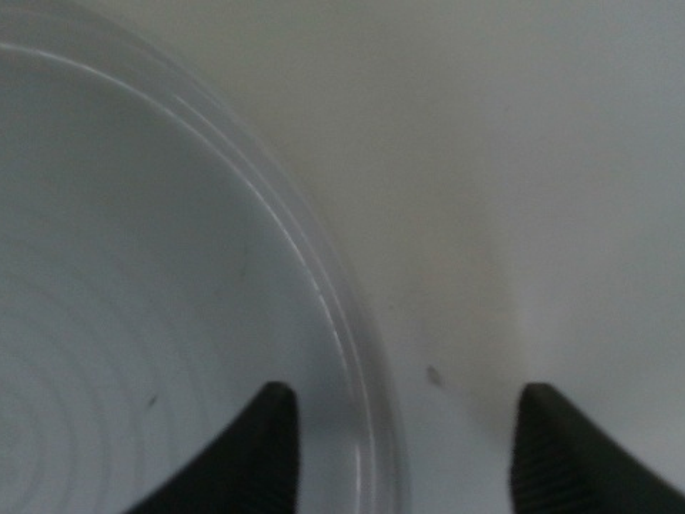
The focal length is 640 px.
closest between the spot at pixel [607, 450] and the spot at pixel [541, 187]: the spot at pixel [607, 450]
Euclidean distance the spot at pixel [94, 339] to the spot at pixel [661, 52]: 13.1 cm
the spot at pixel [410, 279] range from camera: 13.3 cm
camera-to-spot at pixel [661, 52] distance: 12.2 cm
